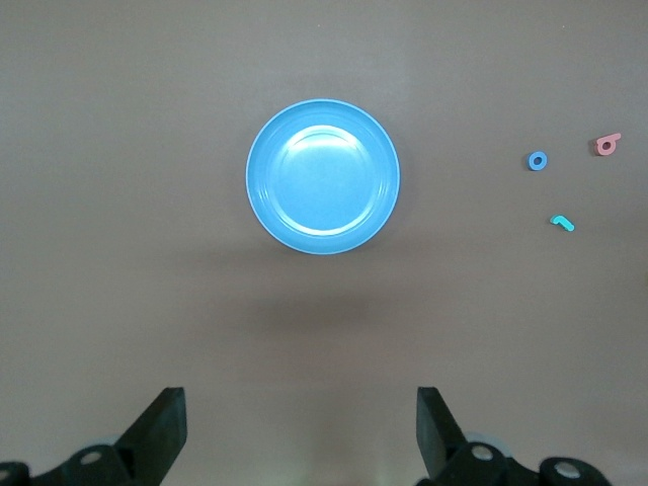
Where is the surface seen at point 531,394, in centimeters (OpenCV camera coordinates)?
(31.7, 22.8, 60.5)

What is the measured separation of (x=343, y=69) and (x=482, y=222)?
10.95 inches

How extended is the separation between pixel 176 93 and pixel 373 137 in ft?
0.847

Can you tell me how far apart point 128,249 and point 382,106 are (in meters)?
0.396

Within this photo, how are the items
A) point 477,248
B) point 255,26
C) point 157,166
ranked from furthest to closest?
point 477,248 > point 157,166 > point 255,26

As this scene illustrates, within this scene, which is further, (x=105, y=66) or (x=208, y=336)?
(x=208, y=336)

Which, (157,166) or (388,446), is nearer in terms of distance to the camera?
(157,166)

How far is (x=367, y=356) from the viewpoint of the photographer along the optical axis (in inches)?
23.00

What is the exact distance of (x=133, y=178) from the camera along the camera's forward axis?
52.1 centimetres

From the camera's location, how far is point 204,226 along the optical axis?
53.7 cm

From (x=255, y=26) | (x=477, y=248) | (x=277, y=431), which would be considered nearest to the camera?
(x=255, y=26)

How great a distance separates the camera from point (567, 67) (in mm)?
505

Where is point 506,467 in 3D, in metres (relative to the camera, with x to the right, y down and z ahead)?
(0.046, 0.056, 0.100)

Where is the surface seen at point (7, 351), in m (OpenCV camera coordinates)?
(-0.467, 0.153, 0.569)

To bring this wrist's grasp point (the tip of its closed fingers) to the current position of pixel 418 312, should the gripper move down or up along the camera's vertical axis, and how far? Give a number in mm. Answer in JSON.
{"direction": "down", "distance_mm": 32}

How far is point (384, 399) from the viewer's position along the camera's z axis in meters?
0.600

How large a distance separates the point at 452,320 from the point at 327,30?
1.410 ft

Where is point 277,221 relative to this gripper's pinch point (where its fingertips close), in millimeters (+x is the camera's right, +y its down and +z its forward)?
(-55, -97, 359)

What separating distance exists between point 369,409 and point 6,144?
0.625m

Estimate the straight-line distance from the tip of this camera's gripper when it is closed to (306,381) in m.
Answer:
0.449

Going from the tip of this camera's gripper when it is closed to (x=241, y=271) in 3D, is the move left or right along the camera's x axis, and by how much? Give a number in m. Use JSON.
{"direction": "left", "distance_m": 0.110}

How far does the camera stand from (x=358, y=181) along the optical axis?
0.523 metres

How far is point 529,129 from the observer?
521 mm

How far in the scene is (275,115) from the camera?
1.587 feet

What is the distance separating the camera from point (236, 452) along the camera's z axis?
0.615 metres

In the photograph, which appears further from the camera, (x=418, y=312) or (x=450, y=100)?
(x=418, y=312)

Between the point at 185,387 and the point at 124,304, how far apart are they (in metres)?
0.154
